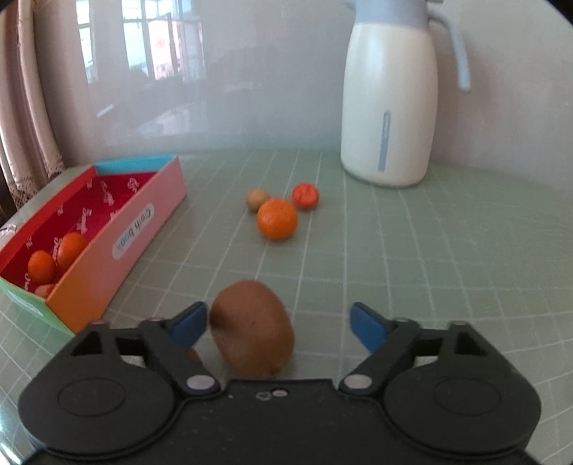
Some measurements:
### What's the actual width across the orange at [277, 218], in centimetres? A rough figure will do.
4cm

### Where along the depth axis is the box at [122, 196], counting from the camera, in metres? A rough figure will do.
0.35m

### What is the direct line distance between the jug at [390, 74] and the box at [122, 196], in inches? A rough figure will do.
16in

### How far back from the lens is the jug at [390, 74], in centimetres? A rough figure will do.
24cm

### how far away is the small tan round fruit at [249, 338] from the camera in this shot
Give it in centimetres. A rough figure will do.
12cm

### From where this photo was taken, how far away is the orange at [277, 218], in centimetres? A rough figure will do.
24cm

